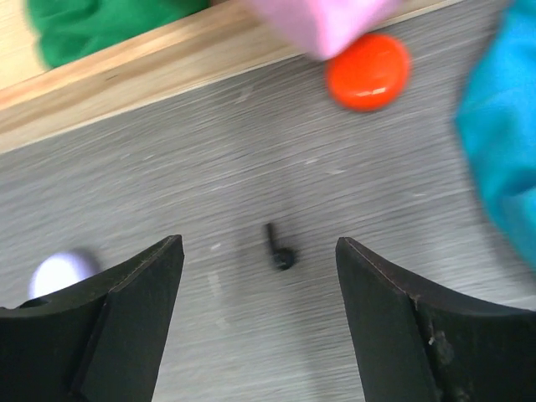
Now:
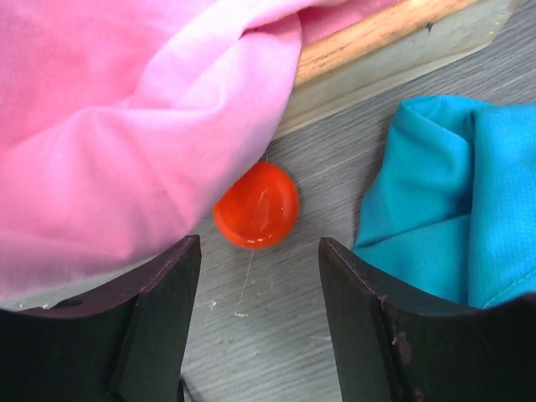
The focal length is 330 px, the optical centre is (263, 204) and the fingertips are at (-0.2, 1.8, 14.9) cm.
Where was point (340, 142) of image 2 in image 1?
[450, 31]
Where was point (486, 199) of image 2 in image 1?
out of view
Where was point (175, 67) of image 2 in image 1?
out of view
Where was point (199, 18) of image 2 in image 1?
out of view
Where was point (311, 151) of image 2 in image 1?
[420, 37]
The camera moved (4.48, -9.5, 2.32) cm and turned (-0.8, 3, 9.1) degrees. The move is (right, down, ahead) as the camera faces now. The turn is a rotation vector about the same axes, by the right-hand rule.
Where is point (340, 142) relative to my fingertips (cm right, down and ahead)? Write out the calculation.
In image 1: (450, 31)
Lens distortion: small
With the camera's turn undone = (450, 31) rotated by (0.8, -3, -9.1) degrees = (400, 4)
Disparity in y = 4 - 142 = -138 px
Pixels from centre = 4 - 204 = -200 px
Depth = (focal length · move down - pixels from centre · move ahead) / disparity = (330 · (-9.5) - (-200) · 2.32) / (-138) = (-3135 - (-464)) / (-138) = -2671 / (-138) = 19.4 cm
Right of the camera = (x - centre x) · depth / focal length = (340 - 263) · 19.4 / 330 = 4.5 cm
Down from the camera = (y - centre y) · depth / focal length = (142 - 204) · 19.4 / 330 = -3.6 cm
From the fingertips = (right, down, depth) - fingertips = (4.5, -3.6, 19.4) - (-0.2, 1.8, 14.9) = (4.7, -5.4, 4.5) cm
Between the fingers? no
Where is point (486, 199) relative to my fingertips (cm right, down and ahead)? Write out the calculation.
In image 1: out of view, so can't triangulate
Depth by eye ≈ 13.1 cm
Right of the camera = (x - centre x) · depth / focal length = (486 - 263) · 13.1 / 330 = 8.9 cm
Down from the camera = (y - centre y) · depth / focal length = (199 - 204) · 13.1 / 330 = -0.2 cm
From the fingertips = (right, down, depth) - fingertips = (8.9, -0.2, 13.1) - (-0.2, 1.8, 14.9) = (9.1, -2.0, -1.8) cm
Between the fingers? no
